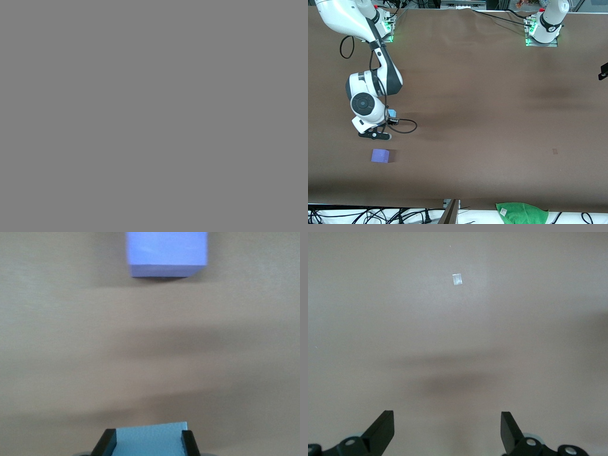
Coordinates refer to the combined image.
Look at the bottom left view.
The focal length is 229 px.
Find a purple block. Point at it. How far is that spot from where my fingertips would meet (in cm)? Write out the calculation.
Where the fingertips would meet: at (150, 442), depth ≈ 16.4 cm
Purple block: at (165, 245), depth ≈ 17.3 cm
Ahead = object depth - fingertip depth = 17.3 - 16.4 = 0.9 cm
Right of the fingertips ≈ 1.1 cm
Down from the fingertips ≈ -14.7 cm
Distance = √(ahead² + right² + down²) = √(0.9² + 1.1² + (-14.7)²) = 14.8 cm
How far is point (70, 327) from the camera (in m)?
0.228
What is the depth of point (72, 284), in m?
0.220
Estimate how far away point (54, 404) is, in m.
0.240
